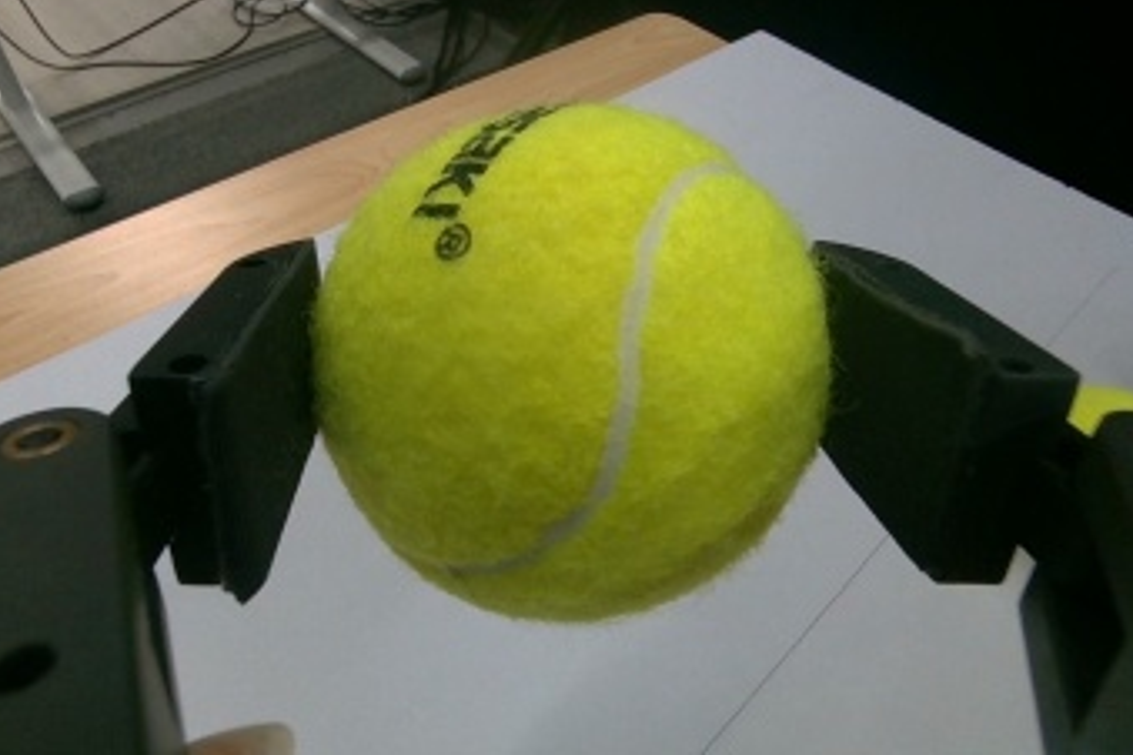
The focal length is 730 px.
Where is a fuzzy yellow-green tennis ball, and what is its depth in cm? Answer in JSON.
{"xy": [569, 335], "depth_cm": 7.8}
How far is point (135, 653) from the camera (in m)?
0.051
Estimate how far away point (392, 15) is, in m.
2.006
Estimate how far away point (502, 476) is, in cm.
8.2
